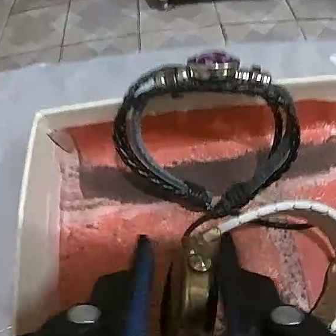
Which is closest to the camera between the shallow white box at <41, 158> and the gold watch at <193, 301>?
Should be the gold watch.
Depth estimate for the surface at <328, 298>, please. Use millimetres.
Close to 124 mm.
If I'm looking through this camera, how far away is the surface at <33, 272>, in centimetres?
Its depth is about 12.6 cm.
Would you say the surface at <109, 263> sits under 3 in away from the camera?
No.
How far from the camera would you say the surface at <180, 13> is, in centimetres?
Maybe 136.8 cm.
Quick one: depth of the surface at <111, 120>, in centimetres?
Close to 15.4 cm.
